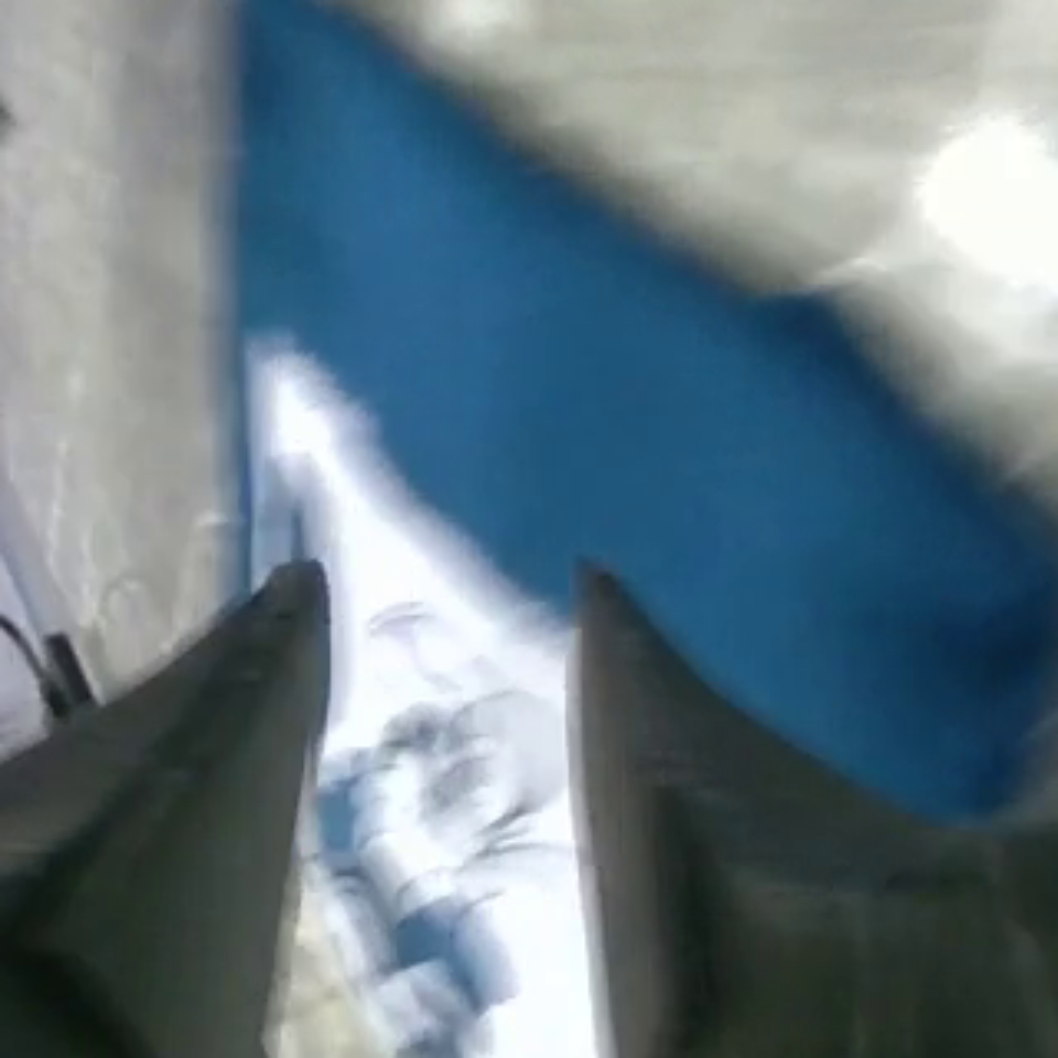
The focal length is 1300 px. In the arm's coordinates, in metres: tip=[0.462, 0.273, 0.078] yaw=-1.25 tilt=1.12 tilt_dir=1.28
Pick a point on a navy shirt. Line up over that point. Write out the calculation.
Navy shirt: at (662, 444)
Spot straight below the gripper: (736, 523)
Gap right in the picture ≈ -0.016 m
Gap up in the picture ≈ 0.006 m
Picture right, in the arm's axes = (cos(yaw), sin(yaw)) = (cos(-1.25), sin(-1.25)) = (0.315, -0.949)
Picture up, in the arm's axes = (-sin(yaw), cos(yaw)) = (0.949, 0.315)
Move = gap right × picture right + gap up × picture up = -0.016 × (0.315, -0.949) + 0.006 × (0.949, 0.315) = (0.001, 0.017) m
New position = tip + move = (0.462, 0.273) + (0.001, 0.017) = (0.463, 0.290) m
Distance to move = √(0.001² + 0.017²) = 0.017 m
Lined up already (within 0.02 m)? 0.017 < 0.02, so yes
